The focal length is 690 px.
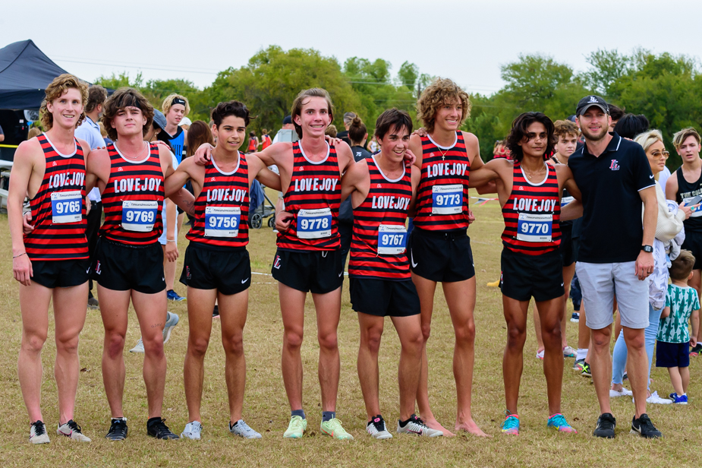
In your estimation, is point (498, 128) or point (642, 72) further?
point (498, 128)

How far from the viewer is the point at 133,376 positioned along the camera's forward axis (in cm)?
548

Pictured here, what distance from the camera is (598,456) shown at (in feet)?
12.9

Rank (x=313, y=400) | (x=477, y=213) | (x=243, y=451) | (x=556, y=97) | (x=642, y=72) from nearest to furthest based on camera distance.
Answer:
(x=243, y=451) → (x=313, y=400) → (x=477, y=213) → (x=642, y=72) → (x=556, y=97)

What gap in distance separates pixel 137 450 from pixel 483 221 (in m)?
15.9

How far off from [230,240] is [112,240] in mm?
684

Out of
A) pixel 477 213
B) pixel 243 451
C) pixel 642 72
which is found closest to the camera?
pixel 243 451

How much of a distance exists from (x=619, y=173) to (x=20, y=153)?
3595mm

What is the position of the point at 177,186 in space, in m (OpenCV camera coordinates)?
(-1.06, -0.29, 4.23)

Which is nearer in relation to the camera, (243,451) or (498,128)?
(243,451)

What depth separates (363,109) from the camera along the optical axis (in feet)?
189

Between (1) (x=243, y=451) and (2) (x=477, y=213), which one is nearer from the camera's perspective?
(1) (x=243, y=451)

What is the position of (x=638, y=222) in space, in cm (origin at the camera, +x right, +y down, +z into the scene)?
(185, -8, 446)

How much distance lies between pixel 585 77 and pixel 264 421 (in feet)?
206

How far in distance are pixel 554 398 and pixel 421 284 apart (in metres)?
1.19

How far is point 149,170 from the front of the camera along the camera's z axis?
13.3ft

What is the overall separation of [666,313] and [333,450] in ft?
10.3

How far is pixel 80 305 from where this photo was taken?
4.03 meters

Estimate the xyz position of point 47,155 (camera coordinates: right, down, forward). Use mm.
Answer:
(-1712, -443, 3900)

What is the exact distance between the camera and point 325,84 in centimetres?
5431

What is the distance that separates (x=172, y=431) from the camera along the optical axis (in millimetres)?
4246

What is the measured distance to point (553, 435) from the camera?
4.35 meters

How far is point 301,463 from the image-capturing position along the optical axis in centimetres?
375
